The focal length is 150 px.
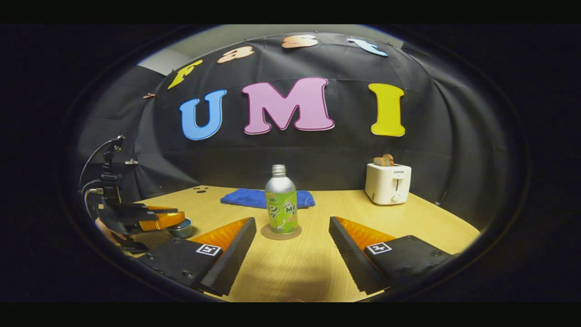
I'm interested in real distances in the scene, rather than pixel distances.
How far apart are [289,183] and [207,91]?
669 millimetres

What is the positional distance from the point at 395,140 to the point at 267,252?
24.63 inches

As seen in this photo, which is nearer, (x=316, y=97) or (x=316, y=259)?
(x=316, y=259)

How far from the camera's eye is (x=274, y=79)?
483mm

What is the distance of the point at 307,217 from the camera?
39.9cm

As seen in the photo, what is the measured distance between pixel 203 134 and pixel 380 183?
30.77 inches

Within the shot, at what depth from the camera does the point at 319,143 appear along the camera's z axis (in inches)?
21.61

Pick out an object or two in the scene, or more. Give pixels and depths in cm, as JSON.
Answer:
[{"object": "white toaster", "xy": [388, 183], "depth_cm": 38.8}]

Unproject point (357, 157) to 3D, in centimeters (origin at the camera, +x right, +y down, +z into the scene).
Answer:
(26.9, -4.6, 54.4)

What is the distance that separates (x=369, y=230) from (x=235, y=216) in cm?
40.2

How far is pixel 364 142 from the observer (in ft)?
1.69

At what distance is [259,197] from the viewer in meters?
0.54

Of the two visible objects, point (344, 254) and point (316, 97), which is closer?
point (344, 254)

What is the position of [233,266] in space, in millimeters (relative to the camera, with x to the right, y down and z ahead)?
(-40, 76, 69)

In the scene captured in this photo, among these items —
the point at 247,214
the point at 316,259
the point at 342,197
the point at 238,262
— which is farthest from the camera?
the point at 342,197

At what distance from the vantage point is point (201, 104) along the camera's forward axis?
545mm

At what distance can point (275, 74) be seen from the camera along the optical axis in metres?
0.47

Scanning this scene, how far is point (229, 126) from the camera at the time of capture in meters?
0.57
